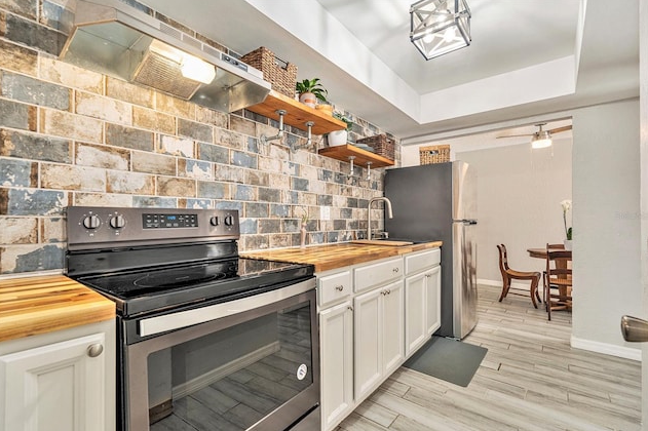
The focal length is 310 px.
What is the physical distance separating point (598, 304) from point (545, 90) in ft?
6.11

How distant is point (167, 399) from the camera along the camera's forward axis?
874 mm

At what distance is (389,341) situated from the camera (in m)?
1.98

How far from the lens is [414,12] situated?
160 cm

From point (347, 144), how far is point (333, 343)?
4.72 ft

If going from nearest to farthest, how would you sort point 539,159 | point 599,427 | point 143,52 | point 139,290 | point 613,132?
point 139,290
point 143,52
point 599,427
point 613,132
point 539,159

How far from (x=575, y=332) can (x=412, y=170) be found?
203 centimetres

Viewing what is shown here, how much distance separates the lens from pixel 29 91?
1.11 meters

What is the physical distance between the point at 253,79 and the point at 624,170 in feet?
9.78

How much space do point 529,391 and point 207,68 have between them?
2.66m

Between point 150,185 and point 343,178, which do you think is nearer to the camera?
point 150,185

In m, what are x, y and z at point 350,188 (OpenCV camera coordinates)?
(0.24, -0.25, 2.83)

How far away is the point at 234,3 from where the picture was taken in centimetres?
140

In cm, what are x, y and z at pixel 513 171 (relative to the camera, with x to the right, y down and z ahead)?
(305, -70, 496)

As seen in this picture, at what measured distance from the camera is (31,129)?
111cm

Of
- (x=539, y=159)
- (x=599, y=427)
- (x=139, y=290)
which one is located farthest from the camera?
(x=539, y=159)

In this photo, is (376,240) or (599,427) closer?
(599,427)

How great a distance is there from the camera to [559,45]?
228 cm

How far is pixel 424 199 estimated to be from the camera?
9.99 feet

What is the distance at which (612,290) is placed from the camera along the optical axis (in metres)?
2.59

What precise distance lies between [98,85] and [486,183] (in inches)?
212

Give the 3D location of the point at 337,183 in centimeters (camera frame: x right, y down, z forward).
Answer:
(11, -28, 264)

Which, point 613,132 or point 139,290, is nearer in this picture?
point 139,290
